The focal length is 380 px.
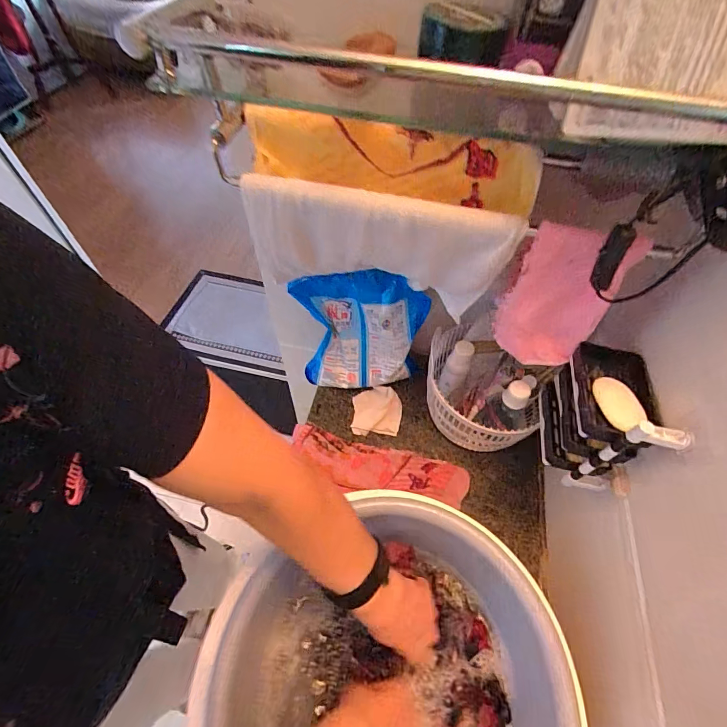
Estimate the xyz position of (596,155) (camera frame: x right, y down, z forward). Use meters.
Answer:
(0.243, -0.216, 0.398)

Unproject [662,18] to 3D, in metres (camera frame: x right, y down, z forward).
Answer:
(0.207, -0.239, 0.265)

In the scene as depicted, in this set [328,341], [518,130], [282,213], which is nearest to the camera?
[518,130]

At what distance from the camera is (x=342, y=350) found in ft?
2.38

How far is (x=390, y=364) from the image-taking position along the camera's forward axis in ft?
2.37

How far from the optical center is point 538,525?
647 mm

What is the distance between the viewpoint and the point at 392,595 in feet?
1.24

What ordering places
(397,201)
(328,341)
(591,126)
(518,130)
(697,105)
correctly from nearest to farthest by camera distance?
(697,105) → (591,126) → (518,130) → (397,201) → (328,341)

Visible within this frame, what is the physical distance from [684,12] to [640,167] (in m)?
0.16

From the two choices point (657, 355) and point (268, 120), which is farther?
point (657, 355)

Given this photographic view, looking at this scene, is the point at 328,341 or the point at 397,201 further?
the point at 328,341

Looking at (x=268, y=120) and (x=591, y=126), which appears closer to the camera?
(x=591, y=126)

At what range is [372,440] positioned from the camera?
72.7cm

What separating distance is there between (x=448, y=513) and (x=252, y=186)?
0.46 m

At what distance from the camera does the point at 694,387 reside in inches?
19.51

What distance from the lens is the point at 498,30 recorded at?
35.5 cm

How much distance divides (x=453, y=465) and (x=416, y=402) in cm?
13.7

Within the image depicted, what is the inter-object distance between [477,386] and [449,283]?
0.21 m

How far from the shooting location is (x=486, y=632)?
47.0 centimetres

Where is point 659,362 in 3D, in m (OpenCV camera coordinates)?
(0.390, -0.002, 0.503)

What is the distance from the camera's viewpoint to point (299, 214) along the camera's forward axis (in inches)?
17.82

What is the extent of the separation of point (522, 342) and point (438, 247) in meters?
0.18

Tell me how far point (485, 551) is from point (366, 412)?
35.3 centimetres
